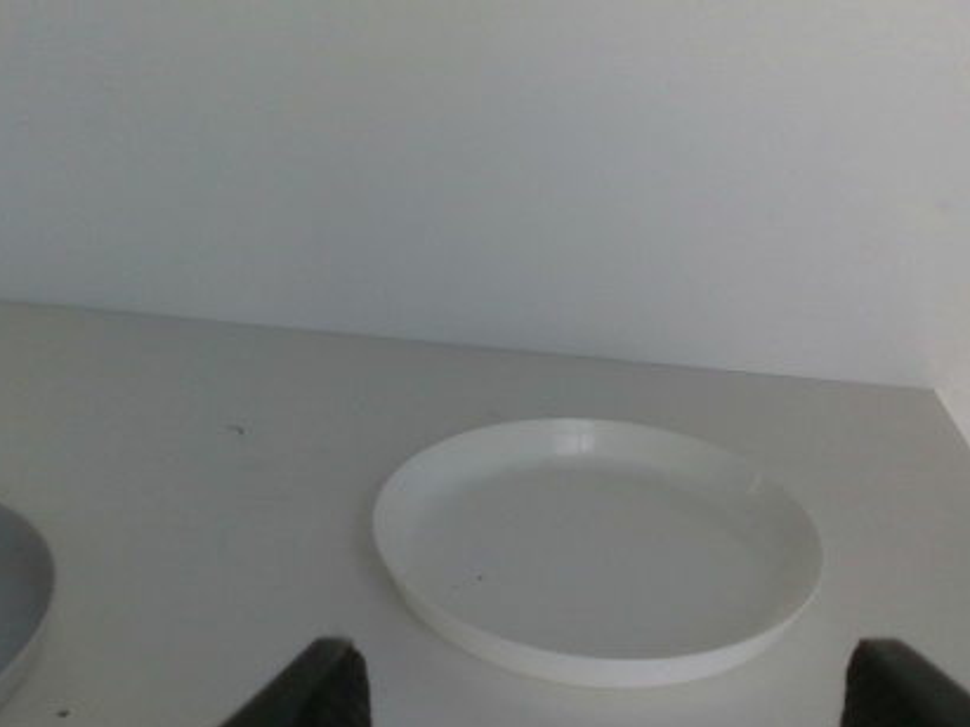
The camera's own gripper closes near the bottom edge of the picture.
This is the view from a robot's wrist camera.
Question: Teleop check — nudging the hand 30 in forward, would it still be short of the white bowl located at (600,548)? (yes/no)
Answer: No

